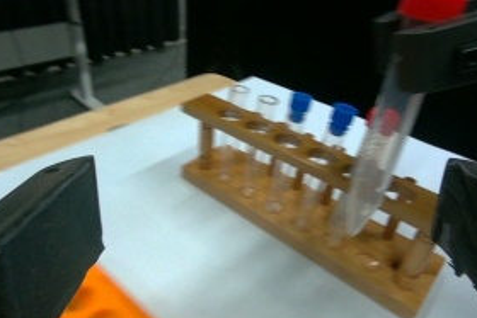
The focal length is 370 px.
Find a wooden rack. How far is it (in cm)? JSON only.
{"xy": [390, 264], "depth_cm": 28.7}
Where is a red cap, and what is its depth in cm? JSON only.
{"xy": [431, 4], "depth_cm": 13.5}
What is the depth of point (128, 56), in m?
2.401
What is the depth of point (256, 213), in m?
0.327
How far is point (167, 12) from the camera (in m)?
2.474
